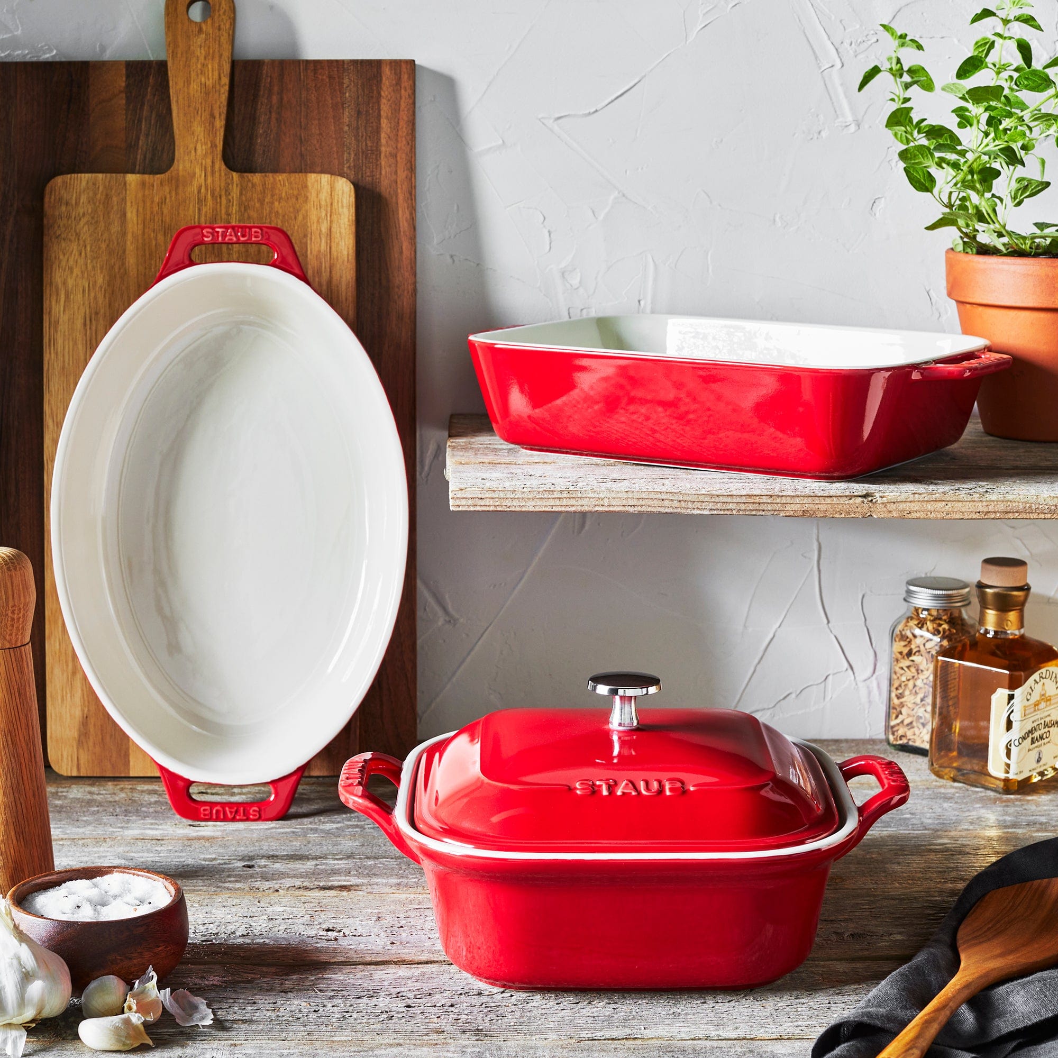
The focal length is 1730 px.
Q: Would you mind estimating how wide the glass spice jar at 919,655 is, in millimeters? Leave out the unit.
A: 44
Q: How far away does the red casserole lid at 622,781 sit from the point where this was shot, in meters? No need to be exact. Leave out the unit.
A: 0.78
